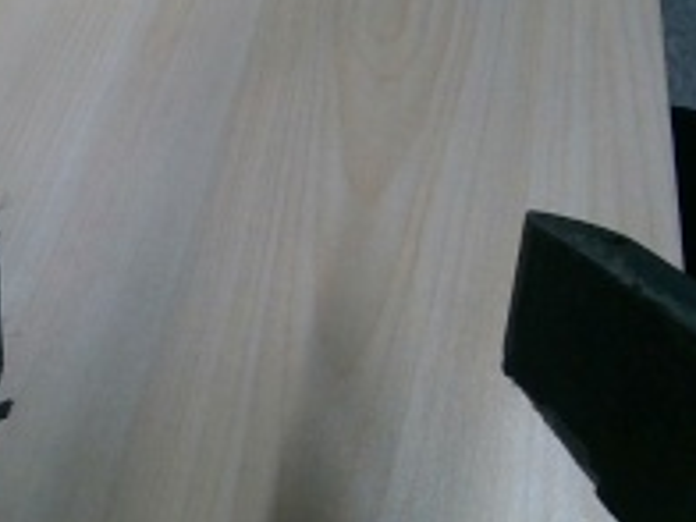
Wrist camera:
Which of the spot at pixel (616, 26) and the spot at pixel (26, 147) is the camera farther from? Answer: The spot at pixel (616, 26)
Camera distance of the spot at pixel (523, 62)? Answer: 21.3 cm
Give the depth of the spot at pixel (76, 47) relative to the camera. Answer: 19.8 cm
